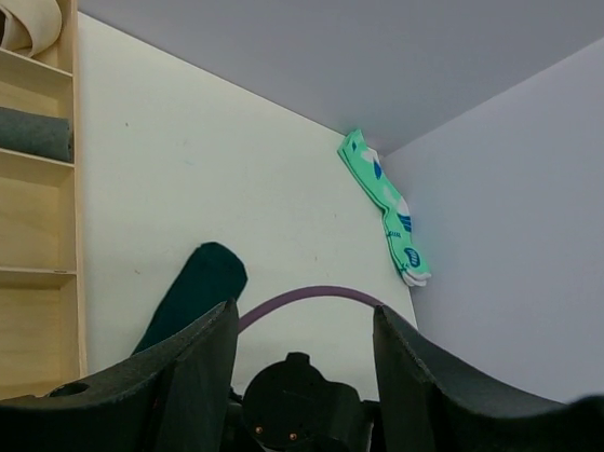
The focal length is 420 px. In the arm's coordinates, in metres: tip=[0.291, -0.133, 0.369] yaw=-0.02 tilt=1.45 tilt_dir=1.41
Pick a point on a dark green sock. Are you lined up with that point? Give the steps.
Dark green sock: pixel (211, 279)
Going straight down, the gripper lands at: (17, 413)
Offset right in the picture ≈ 0.161 m
Offset up in the picture ≈ 0.185 m
Picture right, in the arm's axes = (cos(yaw), sin(yaw)) = (cos(-0.02), sin(-0.02)) = (1.000, -0.020)
Picture up, in the arm's axes = (-sin(yaw), cos(yaw)) = (0.020, 1.000)
Move = offset right × picture right + offset up × picture up = 0.161 × (1.000, -0.020) + 0.185 × (0.020, 1.000) = (0.165, 0.182) m
Target = tip + move = (0.291, -0.133) + (0.165, 0.182) = (0.456, 0.049) m
Length of the move = √(0.165² + 0.182²) = 0.246 m
Lined up (within 0.02 m)? 0.246 ≥ 0.02, so no
